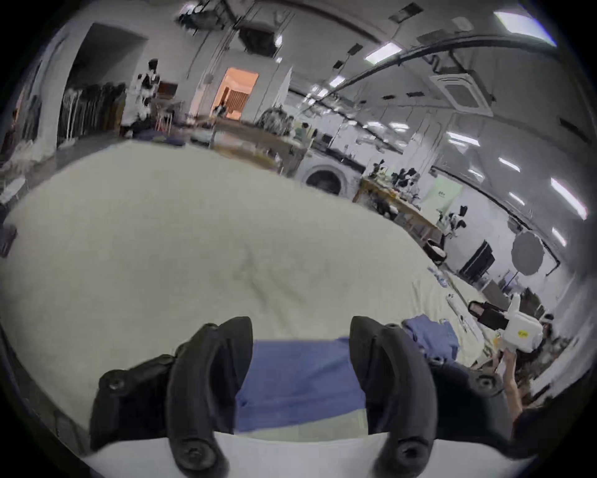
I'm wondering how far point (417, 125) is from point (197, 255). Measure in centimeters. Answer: 824.4 cm.
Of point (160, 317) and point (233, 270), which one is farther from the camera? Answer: Point (233, 270).
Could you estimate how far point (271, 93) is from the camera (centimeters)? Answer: 447.3 cm.
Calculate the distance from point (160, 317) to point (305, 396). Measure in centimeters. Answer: 23.2 cm.
